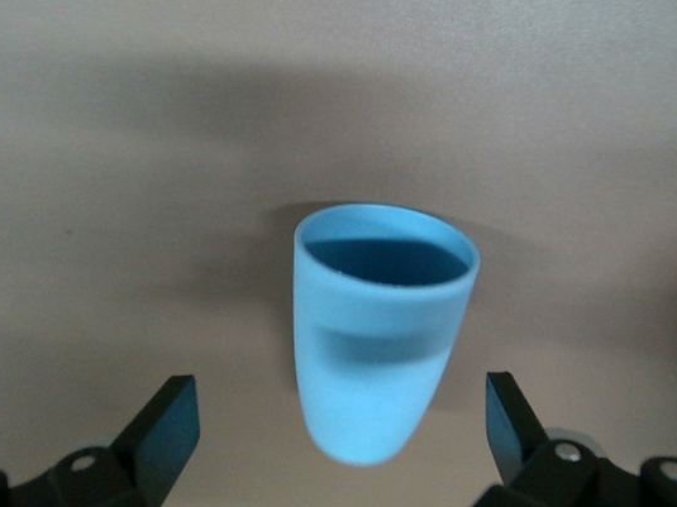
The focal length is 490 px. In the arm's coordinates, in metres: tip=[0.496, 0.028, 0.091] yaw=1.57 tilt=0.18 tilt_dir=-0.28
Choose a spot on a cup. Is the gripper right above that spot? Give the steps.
Cup: pixel (378, 343)
Spot straight below the gripper: (351, 331)
Error right in the picture ≈ 0.012 m
Error up in the picture ≈ -0.005 m
Picture right, in the arm's axes = (cos(yaw), sin(yaw)) = (cos(1.57), sin(1.57)) = (0.001, 1.000)
Picture up, in the arm's axes = (-sin(yaw), cos(yaw)) = (-1.000, 0.001)
Move = error right × picture right + error up × picture up = 0.012 × (0.001, 1.000) + (-0.005) × (-1.000, 0.001) = (0.005, 0.012) m
Target = tip + move = (0.496, 0.028) + (0.005, 0.012) = (0.501, 0.040) m
Distance to move = √(0.005² + 0.012²) = 0.013 m
Lined up (within 0.02 m)? 0.013 < 0.02, so yes
